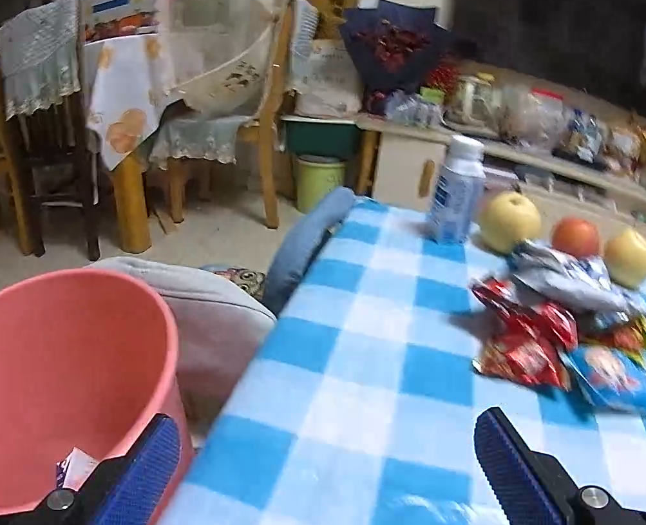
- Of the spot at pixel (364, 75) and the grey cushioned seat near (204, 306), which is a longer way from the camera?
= spot at pixel (364, 75)
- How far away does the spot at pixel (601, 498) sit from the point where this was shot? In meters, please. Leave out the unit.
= 0.056
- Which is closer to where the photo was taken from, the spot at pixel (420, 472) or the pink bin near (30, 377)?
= spot at pixel (420, 472)
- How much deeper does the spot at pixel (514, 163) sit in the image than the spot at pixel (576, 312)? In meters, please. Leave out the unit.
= 1.081
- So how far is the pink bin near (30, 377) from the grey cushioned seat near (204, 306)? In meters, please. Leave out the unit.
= 0.178
